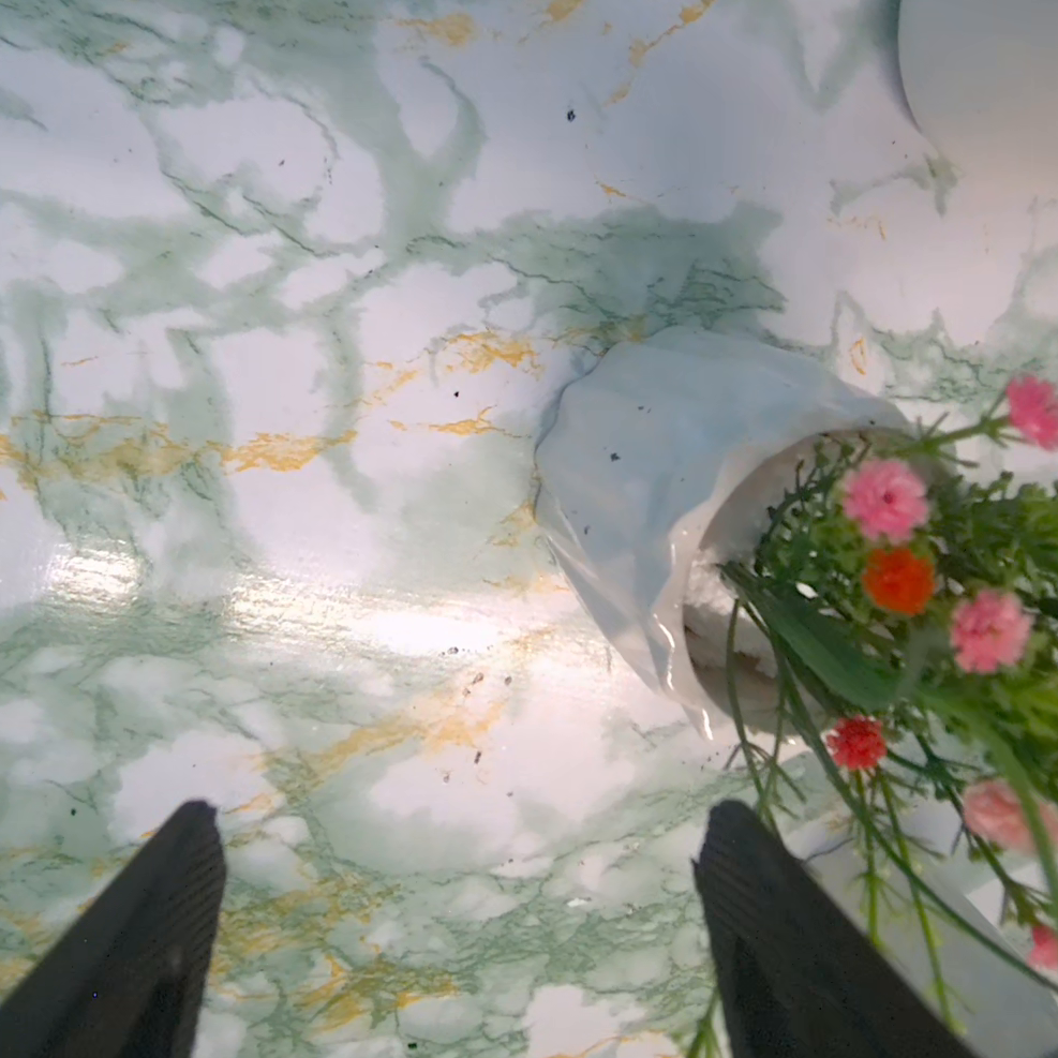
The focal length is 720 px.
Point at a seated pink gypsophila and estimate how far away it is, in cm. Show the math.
Position in the image: (881, 491)
Opposite edges: (855, 469), (914, 528)
Apparent size = sqrt((914 - 855)^2 + (528 - 469)^2) = 83 px
Real size: about 1.0 cm
Distance = focal length * real size / apparent size = 720 * 1.0 / 83 = 8.7 cm
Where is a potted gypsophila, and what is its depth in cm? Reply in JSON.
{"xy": [1017, 674], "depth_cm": 9.8}
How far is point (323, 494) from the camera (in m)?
0.217
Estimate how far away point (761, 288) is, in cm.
23.1
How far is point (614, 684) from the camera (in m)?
0.259
